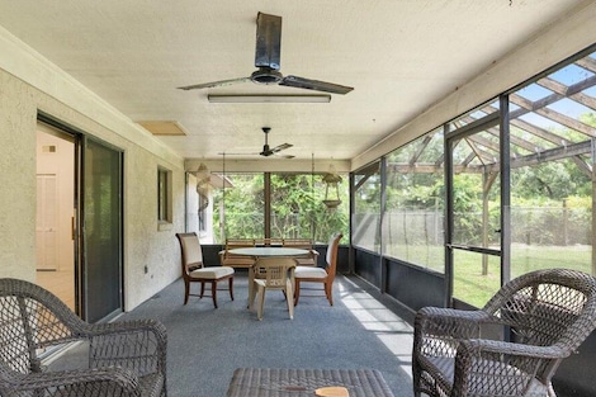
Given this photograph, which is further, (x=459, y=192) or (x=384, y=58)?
(x=459, y=192)

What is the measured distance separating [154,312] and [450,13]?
4191 millimetres

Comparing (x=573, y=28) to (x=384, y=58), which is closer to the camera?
(x=573, y=28)

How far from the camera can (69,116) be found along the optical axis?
3245 mm

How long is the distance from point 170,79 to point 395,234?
3.61 m

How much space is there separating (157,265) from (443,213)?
13.6ft

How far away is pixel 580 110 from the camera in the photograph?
8.12ft

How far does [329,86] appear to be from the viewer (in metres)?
2.60

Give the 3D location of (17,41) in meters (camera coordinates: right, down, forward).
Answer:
(-1.88, -1.05, 2.49)

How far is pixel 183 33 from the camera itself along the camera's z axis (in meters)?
2.49

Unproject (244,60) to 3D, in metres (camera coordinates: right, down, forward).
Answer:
(-0.42, -1.04, 2.94)

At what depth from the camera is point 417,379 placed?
6.94ft

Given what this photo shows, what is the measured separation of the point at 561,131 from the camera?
262cm

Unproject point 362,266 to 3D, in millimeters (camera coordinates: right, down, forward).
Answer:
(1202, 1315, 7269)

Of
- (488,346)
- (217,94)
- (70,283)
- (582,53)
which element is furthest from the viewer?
(70,283)

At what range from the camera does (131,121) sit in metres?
4.70

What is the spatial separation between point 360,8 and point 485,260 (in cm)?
221

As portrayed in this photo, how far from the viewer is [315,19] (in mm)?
2368

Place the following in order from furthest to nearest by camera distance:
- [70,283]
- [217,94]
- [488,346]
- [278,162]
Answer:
[278,162] → [70,283] → [217,94] → [488,346]

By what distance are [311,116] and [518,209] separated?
2.47 meters

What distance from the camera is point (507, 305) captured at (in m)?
2.21

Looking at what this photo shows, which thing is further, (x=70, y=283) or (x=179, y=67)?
(x=70, y=283)

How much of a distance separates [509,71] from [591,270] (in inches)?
58.2
